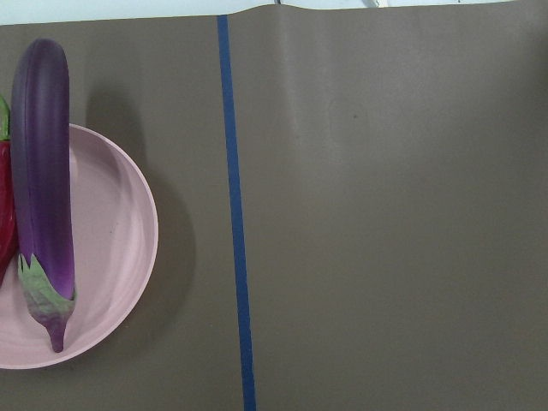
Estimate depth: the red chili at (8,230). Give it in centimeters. 31.3 cm
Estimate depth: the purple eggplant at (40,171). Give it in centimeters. 29.7 cm
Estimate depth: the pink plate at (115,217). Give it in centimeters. 35.1 cm
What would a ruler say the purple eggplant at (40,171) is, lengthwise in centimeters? 23.3 cm
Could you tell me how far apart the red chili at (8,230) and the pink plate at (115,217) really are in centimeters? 7.9 cm
